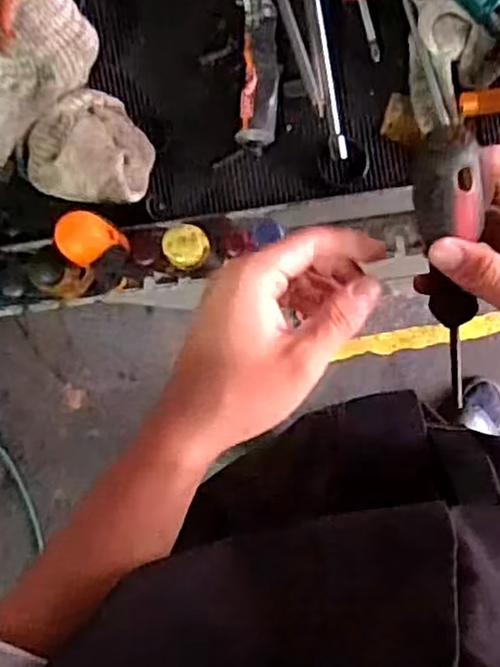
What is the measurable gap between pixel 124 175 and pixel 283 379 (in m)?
0.19

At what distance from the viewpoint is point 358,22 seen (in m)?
0.46

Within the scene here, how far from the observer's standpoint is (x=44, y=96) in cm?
45.0

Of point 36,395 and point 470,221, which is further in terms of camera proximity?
point 36,395

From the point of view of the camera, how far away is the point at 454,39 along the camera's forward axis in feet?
1.45

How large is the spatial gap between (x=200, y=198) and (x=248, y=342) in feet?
0.55

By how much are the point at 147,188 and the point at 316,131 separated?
11.5 centimetres

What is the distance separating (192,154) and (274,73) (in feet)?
0.24

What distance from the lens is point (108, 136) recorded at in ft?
1.52

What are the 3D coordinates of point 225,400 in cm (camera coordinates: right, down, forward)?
(-1.0, 3.4, 33.8)

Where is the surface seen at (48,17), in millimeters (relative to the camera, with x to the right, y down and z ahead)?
(-106, -171, 432)

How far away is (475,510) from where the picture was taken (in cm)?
30.2

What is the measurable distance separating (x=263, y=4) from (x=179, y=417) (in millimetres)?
281

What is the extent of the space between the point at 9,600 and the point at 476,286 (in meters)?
0.29

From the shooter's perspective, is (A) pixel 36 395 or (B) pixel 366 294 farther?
(A) pixel 36 395

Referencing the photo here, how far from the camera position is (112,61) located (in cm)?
49.2

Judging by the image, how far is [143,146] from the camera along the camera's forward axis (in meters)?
0.48

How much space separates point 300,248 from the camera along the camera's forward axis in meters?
0.35

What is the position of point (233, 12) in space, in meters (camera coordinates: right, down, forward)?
(-0.006, -0.203, 0.478)

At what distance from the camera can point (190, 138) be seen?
1.586 ft
